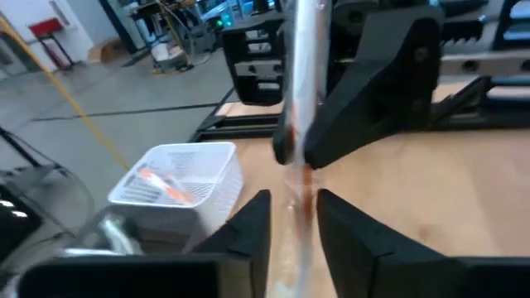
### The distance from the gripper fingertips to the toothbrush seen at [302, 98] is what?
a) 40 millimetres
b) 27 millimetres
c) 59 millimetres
a)

